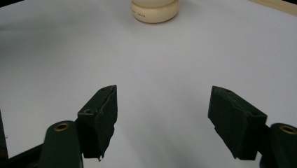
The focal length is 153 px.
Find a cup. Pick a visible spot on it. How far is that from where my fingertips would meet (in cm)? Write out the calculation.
Where the fingertips would meet: pixel (160, 92), depth ≈ 11.2 cm
Cup: pixel (154, 10), depth ≈ 28.7 cm
Ahead = object depth − fingertip depth = 28.7 − 11.2 = 17.5 cm
Right of the fingertips ≈ 0.3 cm
Down from the fingertips ≈ -14.5 cm
Straight-line distance = √(ahead² + right² + down²) = √(17.5² + 0.3² + (-14.5)²) = 22.7 cm
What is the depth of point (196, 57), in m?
0.244
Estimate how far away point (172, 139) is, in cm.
17.3
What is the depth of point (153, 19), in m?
0.299
